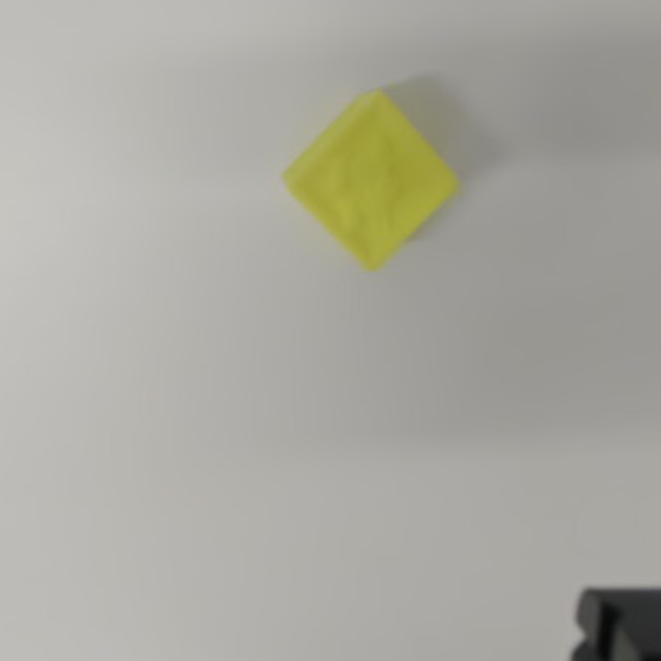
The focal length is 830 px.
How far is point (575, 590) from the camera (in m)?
0.474
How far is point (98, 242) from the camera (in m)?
0.410
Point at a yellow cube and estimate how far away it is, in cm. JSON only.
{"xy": [370, 179], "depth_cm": 35.5}
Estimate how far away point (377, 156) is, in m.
0.352
